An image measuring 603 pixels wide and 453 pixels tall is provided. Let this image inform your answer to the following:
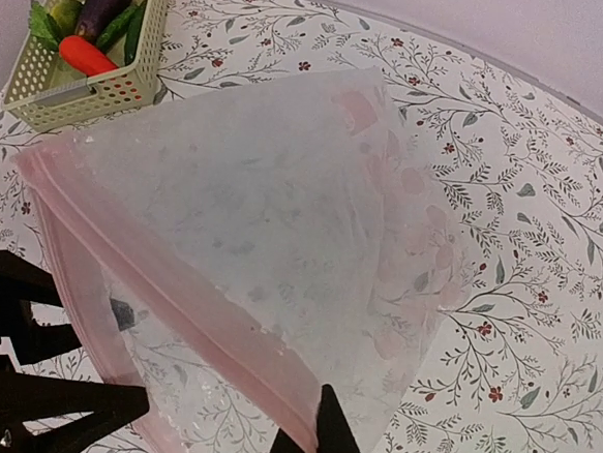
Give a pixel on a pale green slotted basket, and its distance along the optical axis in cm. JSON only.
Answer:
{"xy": [80, 100], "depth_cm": 35.3}

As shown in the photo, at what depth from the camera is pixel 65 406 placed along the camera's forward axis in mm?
96

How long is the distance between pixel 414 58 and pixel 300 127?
0.21 metres

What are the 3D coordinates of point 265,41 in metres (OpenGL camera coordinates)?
(-0.051, 0.255, -0.441)

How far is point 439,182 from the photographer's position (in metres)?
0.38

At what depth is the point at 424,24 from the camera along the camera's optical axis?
0.47 metres

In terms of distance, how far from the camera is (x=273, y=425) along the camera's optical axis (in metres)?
0.31

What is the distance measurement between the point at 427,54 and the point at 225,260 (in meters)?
0.39

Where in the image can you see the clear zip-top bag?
(287, 209)

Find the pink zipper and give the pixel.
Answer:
[162,281]

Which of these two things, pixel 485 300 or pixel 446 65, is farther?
pixel 446 65

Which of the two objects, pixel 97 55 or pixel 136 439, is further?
pixel 97 55

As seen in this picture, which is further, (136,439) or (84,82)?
(84,82)

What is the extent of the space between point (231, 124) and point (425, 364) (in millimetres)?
336

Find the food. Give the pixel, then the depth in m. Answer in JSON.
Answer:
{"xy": [90, 28], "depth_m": 0.397}

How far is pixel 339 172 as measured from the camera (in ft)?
1.23

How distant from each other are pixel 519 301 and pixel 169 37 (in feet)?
1.92

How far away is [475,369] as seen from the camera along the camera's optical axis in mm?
320

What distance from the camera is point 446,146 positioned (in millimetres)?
396

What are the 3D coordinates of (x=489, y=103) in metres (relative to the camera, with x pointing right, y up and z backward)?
(0.260, 0.168, -0.419)

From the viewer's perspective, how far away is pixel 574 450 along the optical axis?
0.28 m
